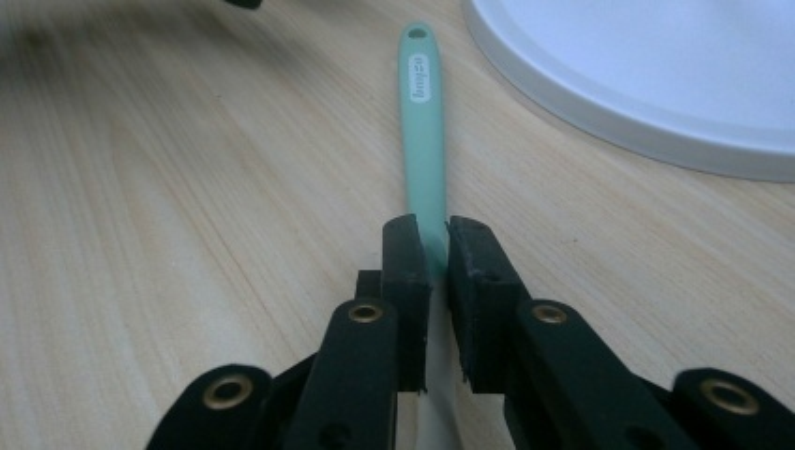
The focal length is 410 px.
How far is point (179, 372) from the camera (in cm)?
11.0
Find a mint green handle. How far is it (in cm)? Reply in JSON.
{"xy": [419, 55], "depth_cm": 13.6}
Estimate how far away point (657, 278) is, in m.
0.115
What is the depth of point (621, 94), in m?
0.137
